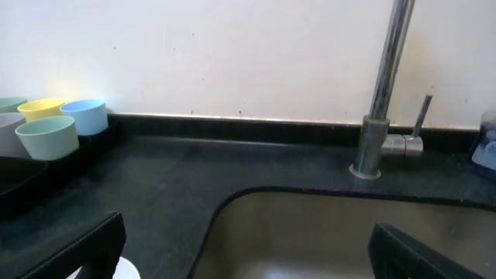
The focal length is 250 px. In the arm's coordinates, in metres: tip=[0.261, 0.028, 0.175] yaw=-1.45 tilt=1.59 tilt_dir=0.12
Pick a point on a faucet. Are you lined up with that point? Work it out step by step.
Faucet: at (377, 143)
Spot straight below the gripper: below the picture
Gap right in the picture ≈ 0.184 m
Gap up in the picture ≈ 0.263 m
Picture right, in the arm's axes = (cos(yaw), sin(yaw)) = (cos(-1.45), sin(-1.45)) = (0.121, -0.993)
Picture up, in the arm's axes = (-sin(yaw), cos(yaw)) = (0.993, 0.121)
Move = gap right × picture right + gap up × picture up = 0.184 × (0.121, -0.993) + 0.263 × (0.993, 0.121) = (0.283, -0.151) m
New position = tip + move = (0.261, 0.028) + (0.283, -0.151) = (0.544, -0.123) m
Length of the move = √(0.283² + (-0.151)²) = 0.321 m
Lined up (within 0.02 m)? 0.321 ≥ 0.02, so no
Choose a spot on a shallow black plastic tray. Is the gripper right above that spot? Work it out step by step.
Shallow black plastic tray: at (32, 177)
Spot straight below the gripper: below the picture
Gap right in the picture ≈ -0.304 m
Gap up in the picture ≈ 0.205 m
Picture right, in the arm's axes = (cos(yaw), sin(yaw)) = (cos(-1.45), sin(-1.45)) = (0.121, -0.993)
Picture up, in the arm's axes = (-sin(yaw), cos(yaw)) = (0.993, 0.121)
Move = gap right × picture right + gap up × picture up = -0.304 × (0.121, -0.993) + 0.205 × (0.993, 0.121) = (0.167, 0.327) m
New position = tip + move = (0.261, 0.028) + (0.167, 0.327) = (0.428, 0.355) m
Length of the move = √(0.167² + 0.327²) = 0.367 m
Lined up (within 0.02 m)? 0.367 ≥ 0.02, so no
